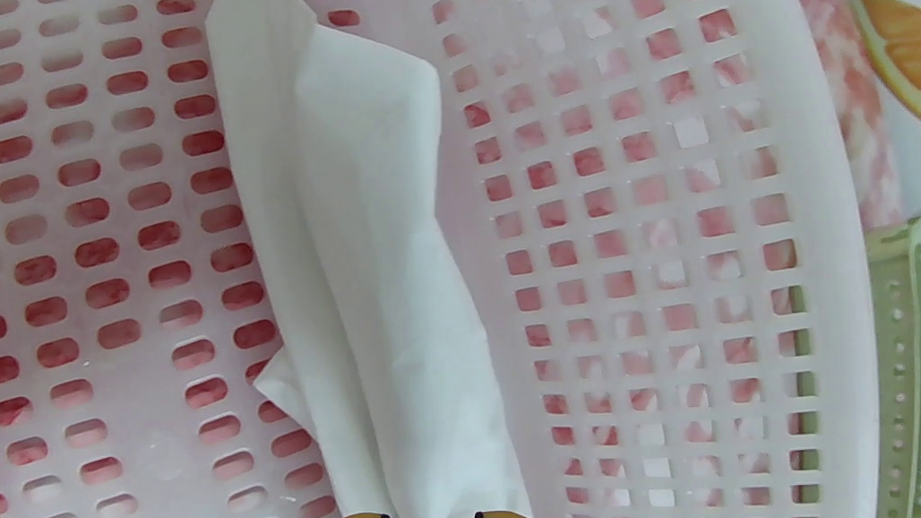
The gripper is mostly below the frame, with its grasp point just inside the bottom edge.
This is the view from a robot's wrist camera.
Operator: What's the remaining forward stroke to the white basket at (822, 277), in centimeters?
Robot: 3.0 centimeters
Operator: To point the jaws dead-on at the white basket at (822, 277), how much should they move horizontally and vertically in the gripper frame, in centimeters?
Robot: right by 9.3 centimeters; up by 2.4 centimeters
